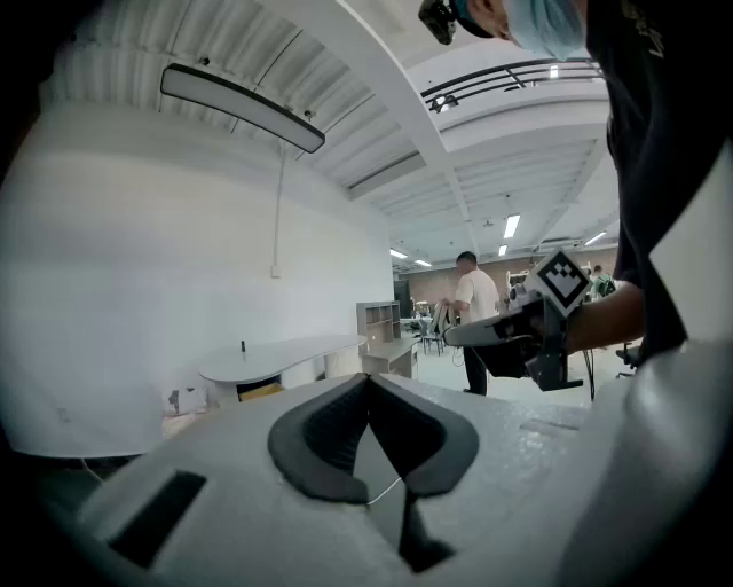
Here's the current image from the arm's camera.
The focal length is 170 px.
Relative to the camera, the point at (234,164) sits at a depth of 102 centimeters.
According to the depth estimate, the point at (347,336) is 152 centimeters from the camera.
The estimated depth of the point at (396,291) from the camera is 320 centimeters.
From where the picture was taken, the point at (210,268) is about 93 centimeters away.
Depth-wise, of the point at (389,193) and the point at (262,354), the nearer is the point at (262,354).
